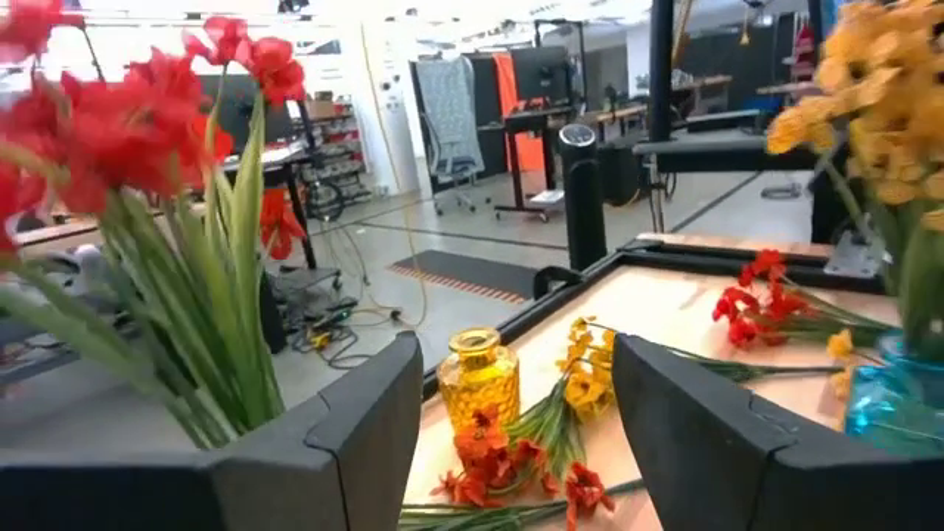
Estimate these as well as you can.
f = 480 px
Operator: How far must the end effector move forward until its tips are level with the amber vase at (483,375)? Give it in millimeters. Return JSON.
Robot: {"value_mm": 249}
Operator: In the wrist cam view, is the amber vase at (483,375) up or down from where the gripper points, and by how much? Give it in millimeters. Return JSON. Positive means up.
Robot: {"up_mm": -164}
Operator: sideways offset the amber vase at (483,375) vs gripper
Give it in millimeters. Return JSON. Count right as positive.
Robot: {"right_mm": -5}
